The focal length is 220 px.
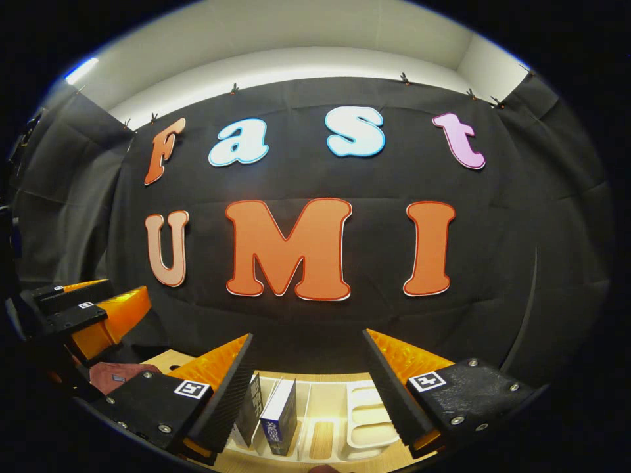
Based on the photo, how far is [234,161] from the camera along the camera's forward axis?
1.948 feet

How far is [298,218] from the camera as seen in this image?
0.523m

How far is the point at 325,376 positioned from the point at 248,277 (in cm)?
49.8

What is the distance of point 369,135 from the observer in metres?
0.548

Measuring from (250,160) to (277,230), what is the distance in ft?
0.906

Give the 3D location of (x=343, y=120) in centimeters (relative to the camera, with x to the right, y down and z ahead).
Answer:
(9.6, -42.0, 56.9)

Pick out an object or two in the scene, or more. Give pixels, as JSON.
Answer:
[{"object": "white bookshelf", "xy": [361, 420]}]

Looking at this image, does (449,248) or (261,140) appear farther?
(261,140)

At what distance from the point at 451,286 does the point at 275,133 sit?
75.7 cm

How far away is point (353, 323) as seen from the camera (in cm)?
52.6

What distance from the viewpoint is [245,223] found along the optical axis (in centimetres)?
53.9

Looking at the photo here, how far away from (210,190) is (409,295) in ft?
2.232

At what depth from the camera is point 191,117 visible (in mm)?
663

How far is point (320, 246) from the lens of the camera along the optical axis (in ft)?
1.690

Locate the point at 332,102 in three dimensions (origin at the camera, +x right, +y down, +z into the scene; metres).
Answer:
(0.069, -0.536, 0.591)

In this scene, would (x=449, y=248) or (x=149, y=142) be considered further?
(x=149, y=142)

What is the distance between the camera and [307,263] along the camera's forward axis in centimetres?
51.9

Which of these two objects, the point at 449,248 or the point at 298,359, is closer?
the point at 449,248
